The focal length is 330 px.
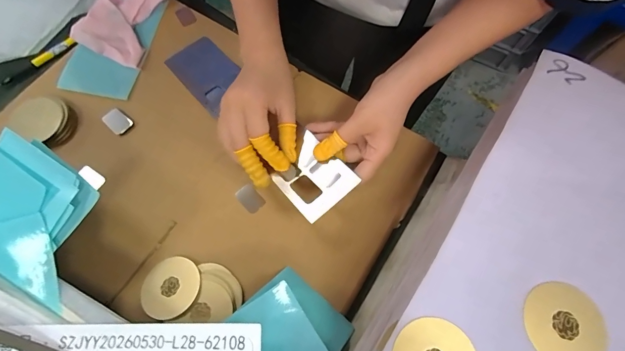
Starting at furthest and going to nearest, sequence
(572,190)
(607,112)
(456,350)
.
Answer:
(607,112) > (572,190) > (456,350)

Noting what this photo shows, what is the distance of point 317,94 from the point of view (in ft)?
1.418

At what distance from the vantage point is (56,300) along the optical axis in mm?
280

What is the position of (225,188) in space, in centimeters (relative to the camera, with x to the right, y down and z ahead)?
(-10.1, 1.5, 38.6)

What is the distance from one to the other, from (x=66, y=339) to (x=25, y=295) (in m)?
0.054

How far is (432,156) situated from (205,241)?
0.281 m

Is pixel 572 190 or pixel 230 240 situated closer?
pixel 572 190

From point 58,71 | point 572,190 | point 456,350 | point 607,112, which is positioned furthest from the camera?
point 58,71

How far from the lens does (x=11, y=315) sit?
27.6cm

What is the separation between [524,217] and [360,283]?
0.547 feet

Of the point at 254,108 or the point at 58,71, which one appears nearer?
the point at 254,108

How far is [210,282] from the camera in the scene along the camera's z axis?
33.9 cm

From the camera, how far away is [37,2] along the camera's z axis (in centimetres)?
47.8

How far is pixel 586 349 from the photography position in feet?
0.782

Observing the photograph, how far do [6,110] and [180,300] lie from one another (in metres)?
0.324

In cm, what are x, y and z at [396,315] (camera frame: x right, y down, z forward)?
(6.5, 10.9, 25.9)

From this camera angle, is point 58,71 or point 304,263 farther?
point 58,71

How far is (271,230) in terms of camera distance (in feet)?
1.214

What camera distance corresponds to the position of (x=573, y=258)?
27.0 centimetres

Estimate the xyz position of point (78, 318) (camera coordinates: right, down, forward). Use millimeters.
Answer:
(-194, 119, 276)

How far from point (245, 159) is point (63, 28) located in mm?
360

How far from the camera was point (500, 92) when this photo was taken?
138.2 centimetres

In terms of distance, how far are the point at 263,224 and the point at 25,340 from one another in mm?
219
